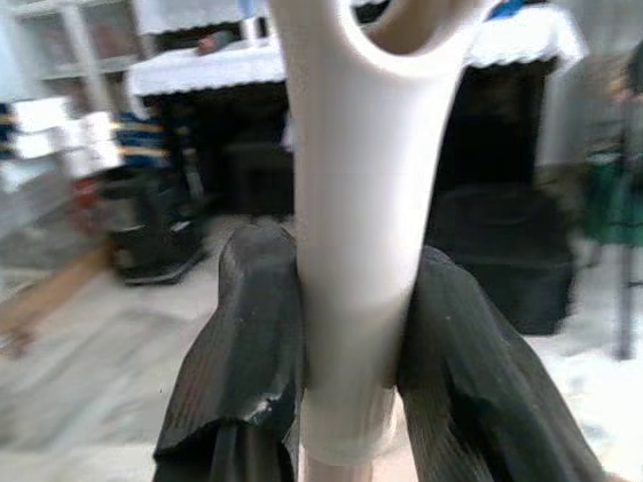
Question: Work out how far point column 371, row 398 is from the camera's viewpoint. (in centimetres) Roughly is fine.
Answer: It's 9 centimetres away.

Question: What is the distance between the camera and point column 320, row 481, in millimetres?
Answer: Depth: 106 millimetres.

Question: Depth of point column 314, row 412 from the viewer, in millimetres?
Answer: Somewhere near 92 millimetres.

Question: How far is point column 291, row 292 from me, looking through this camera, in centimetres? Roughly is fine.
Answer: 8 centimetres or so.

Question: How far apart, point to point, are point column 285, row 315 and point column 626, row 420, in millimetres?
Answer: roughly 1130 millimetres

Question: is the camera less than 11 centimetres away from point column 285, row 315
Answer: Yes

